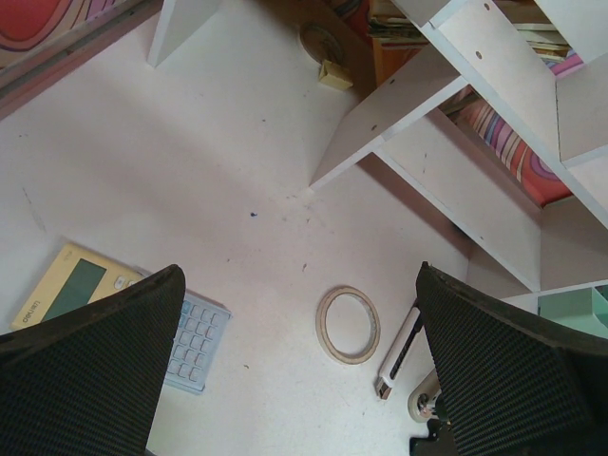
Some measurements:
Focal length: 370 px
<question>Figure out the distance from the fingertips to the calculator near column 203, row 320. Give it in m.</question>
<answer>0.236</answer>
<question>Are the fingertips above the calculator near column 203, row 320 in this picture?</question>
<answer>yes</answer>
